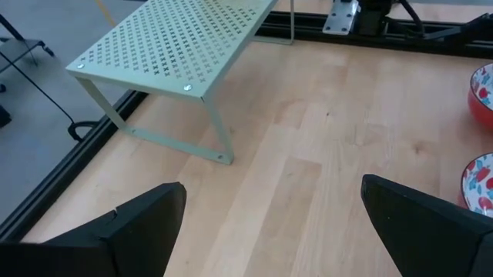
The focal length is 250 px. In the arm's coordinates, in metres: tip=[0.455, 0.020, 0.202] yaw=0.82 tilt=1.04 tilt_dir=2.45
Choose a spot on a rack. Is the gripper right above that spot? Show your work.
Rack: pixel (172, 50)
Going straight down, the gripper lands: below the image
Gap right in the image ≈ -0.112 m
Gap up in the image ≈ 0.232 m
Image right, in the arm's axes = (cos(yaw), sin(yaw)) = (cos(0.82), sin(0.82)) = (0.682, 0.731)
Image up, in the arm's axes = (-sin(yaw), cos(yaw)) = (-0.731, 0.682)
Move = gap right × image right + gap up × image up = -0.112 × (0.682, 0.731) + 0.232 × (-0.731, 0.682) = (-0.246, 0.076) m
Target = tip + move = (0.455, 0.020) + (-0.246, 0.076) = (0.209, 0.096) m
Distance to move = √((-0.246)² + 0.076²) = 0.257 m
Lined up (within 0.02 m)? 0.257 ≥ 0.02, so no
